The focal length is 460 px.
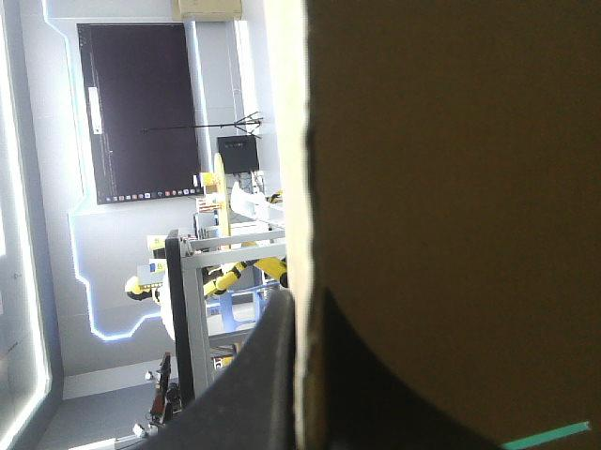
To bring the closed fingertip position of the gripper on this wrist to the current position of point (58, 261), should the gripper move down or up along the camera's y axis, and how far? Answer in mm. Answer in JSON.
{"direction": "down", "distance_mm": 706}

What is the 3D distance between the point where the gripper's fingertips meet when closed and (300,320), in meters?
0.02

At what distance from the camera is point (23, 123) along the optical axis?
538.7 centimetres

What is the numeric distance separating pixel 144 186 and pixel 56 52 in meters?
1.82

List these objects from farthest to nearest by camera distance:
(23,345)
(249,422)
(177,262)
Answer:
(23,345) > (177,262) > (249,422)

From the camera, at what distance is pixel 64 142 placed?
18.477 feet

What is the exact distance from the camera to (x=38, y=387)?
5584 millimetres

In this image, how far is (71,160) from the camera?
18.630ft

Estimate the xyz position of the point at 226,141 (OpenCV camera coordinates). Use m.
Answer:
(-0.916, -0.799, 6.060)

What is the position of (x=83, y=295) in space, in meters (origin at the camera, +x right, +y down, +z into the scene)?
(-2.719, 1.197, 5.957)

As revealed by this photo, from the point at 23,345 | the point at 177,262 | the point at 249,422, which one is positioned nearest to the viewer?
the point at 249,422

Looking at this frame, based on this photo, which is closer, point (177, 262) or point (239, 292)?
point (177, 262)

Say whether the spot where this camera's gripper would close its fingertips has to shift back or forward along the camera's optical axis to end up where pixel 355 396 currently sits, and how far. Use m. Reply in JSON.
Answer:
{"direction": "back", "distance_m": 0.049}

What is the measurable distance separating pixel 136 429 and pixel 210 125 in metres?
4.45

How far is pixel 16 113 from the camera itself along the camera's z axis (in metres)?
5.24

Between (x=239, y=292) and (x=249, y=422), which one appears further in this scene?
(x=239, y=292)

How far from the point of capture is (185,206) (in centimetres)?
604.5

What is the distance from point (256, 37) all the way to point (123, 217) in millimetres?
2768

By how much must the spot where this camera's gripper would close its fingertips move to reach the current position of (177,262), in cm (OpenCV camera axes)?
(-45.6, 19.9, 165.8)

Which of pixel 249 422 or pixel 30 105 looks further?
pixel 30 105

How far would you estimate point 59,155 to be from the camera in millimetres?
5643

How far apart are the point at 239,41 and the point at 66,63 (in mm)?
2060

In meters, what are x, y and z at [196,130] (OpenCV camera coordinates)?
(-1.280, -0.914, 5.940)

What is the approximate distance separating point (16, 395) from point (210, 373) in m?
4.43

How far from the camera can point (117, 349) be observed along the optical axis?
20.217 feet

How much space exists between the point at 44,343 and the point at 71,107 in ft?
9.40

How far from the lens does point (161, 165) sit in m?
5.89
